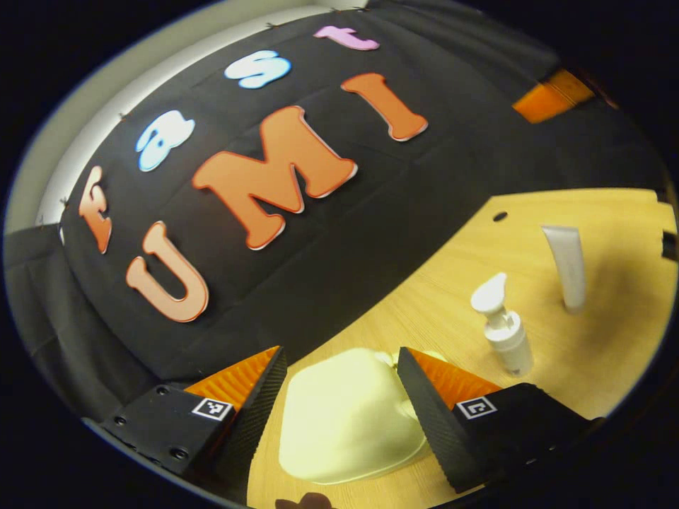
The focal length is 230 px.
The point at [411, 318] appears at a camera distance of 46.6 cm.
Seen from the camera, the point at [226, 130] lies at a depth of 47.0 cm.
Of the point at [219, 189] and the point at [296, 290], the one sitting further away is the point at [296, 290].
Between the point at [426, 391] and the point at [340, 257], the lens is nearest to the point at [426, 391].
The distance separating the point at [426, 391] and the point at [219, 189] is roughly 61.4 cm.
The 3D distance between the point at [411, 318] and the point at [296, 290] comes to 32.5 cm.
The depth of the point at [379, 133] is 50.2 cm.
